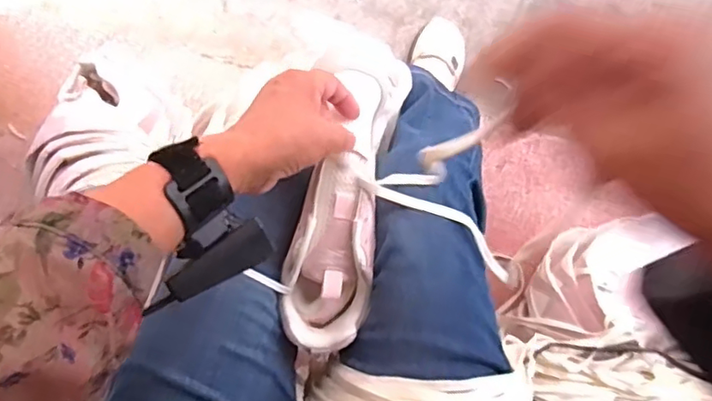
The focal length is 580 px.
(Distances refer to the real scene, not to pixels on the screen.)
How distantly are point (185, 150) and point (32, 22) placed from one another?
0.813m

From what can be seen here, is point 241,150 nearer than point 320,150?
Yes

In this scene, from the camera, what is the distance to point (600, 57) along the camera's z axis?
18.3cm

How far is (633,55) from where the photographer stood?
0.582ft

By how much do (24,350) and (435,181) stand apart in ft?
1.053

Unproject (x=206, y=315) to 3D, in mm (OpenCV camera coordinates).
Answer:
(-116, 90, 450)

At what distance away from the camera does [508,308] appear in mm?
890

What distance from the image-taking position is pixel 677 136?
0.564ft

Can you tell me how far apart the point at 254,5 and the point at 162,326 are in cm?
68.9

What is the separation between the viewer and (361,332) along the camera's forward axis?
1.581 ft

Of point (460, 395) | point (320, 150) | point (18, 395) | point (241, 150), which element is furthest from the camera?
point (460, 395)

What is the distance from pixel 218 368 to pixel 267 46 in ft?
2.164

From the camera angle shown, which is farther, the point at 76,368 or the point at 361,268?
the point at 361,268

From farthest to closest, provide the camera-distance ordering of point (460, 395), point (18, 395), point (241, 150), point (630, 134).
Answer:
1. point (460, 395)
2. point (241, 150)
3. point (18, 395)
4. point (630, 134)

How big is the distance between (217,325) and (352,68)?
0.230 metres

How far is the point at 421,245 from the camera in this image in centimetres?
46.3

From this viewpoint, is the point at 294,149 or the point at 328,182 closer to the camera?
the point at 294,149

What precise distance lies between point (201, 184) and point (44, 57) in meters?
0.782

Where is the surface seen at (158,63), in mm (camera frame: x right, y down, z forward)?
(-326, -226, 953)

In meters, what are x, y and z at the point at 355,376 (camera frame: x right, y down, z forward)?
(-0.001, 0.141, 0.465)

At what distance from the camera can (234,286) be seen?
1.495 feet

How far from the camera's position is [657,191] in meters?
0.175

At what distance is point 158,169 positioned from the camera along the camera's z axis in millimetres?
321
